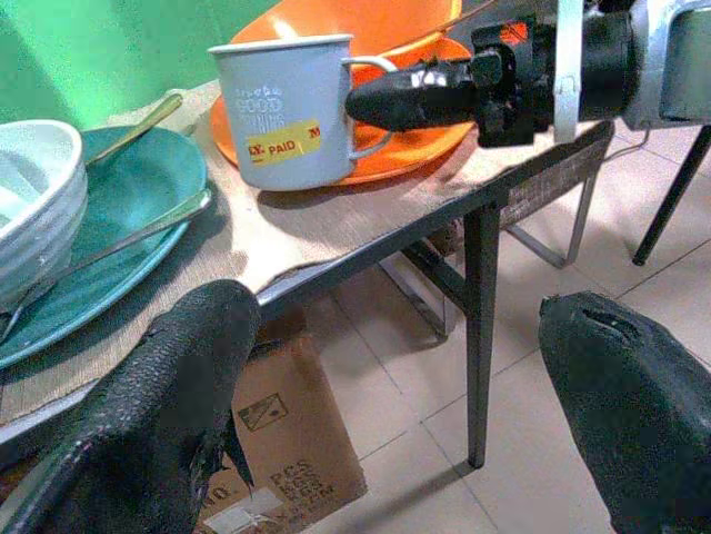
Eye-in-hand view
Determine whether pixel (x=302, y=108) or pixel (x=504, y=512) is closer to the camera. pixel (x=302, y=108)
I'm trying to tell which is farther from the camera, pixel (x=324, y=171) or pixel (x=210, y=404). pixel (x=324, y=171)
Which one is more distant from the lens: pixel (x=407, y=126) or pixel (x=590, y=349)? pixel (x=407, y=126)
How far back from the lens is pixel (x=181, y=358)? 6.7 centimeters
